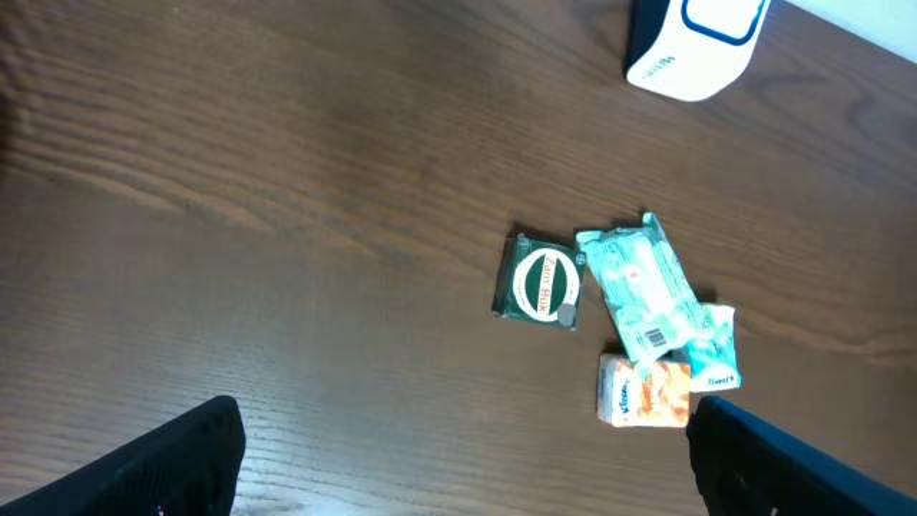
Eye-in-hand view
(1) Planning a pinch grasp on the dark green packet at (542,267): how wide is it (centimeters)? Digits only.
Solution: 6.5
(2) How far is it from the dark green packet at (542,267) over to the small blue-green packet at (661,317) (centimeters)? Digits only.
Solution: 10.8
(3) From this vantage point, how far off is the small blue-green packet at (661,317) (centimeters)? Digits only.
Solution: 37.3
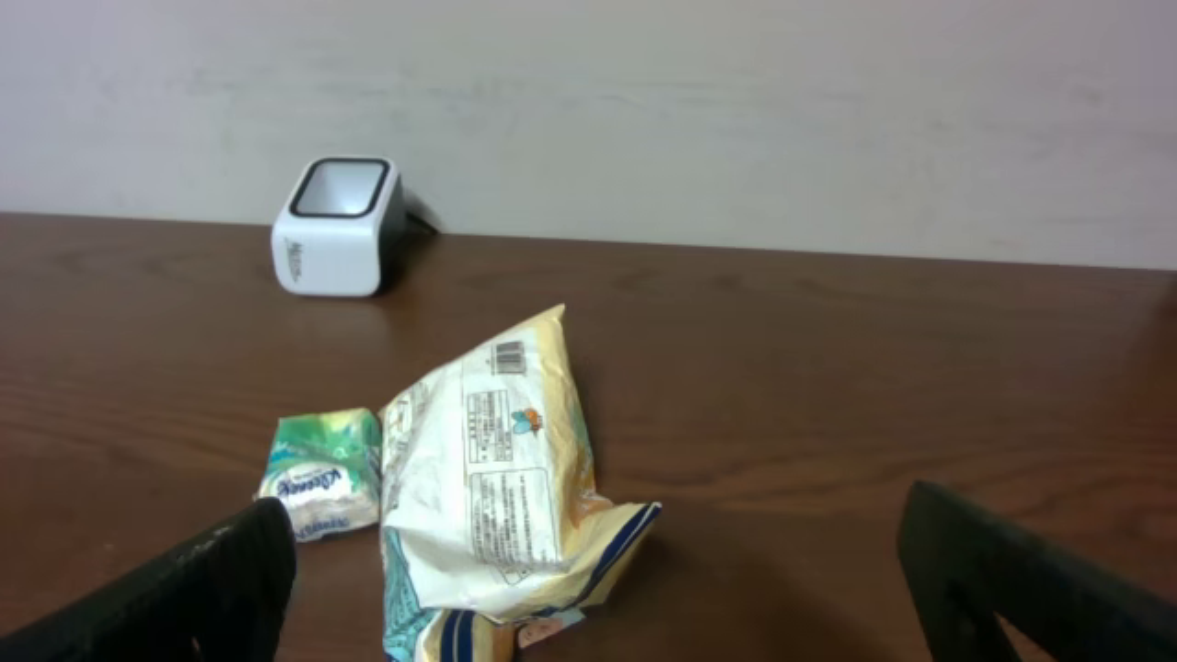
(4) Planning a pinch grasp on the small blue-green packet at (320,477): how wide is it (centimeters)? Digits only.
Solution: 5.2
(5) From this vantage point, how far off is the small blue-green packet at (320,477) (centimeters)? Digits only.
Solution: 27.7
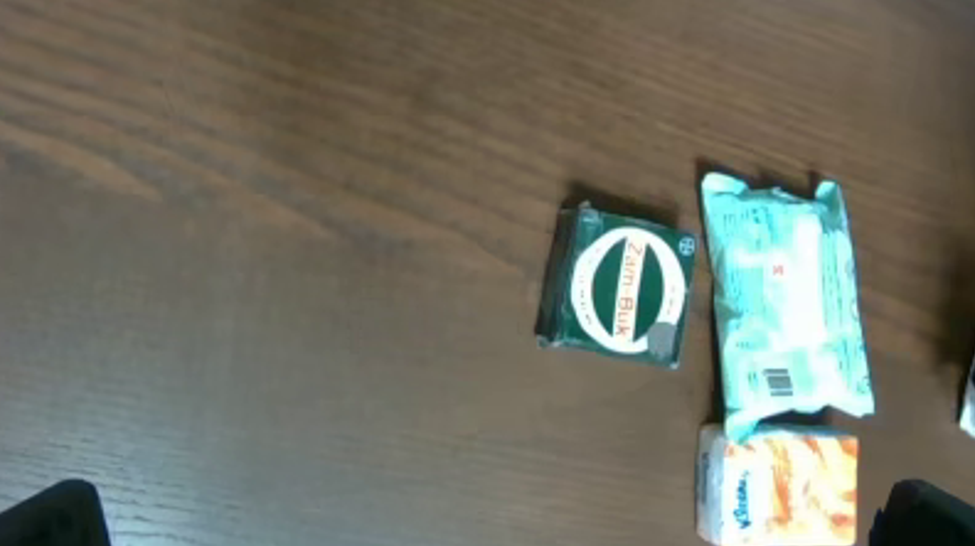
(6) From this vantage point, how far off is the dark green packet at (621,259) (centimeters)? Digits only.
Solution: 35.8
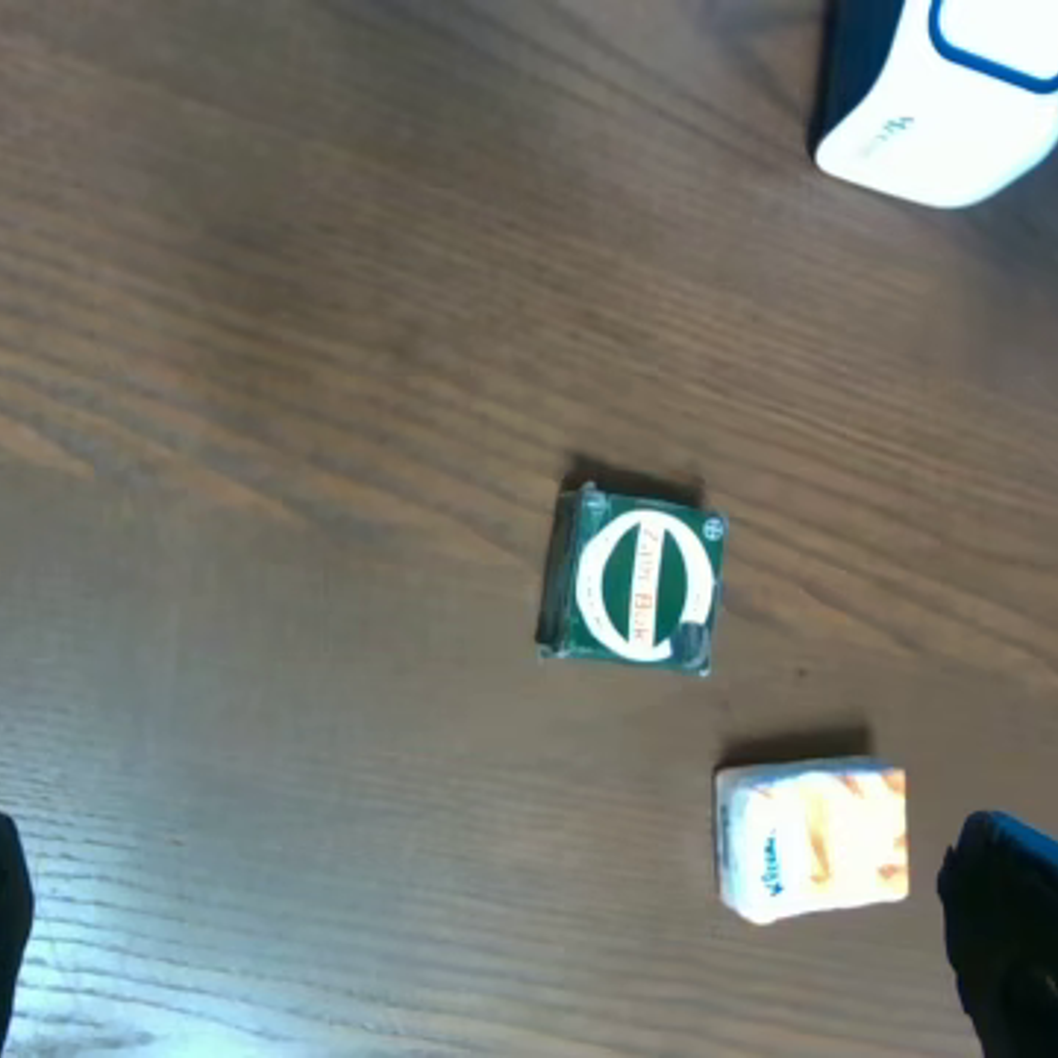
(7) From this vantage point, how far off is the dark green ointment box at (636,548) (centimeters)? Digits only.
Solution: 36.0
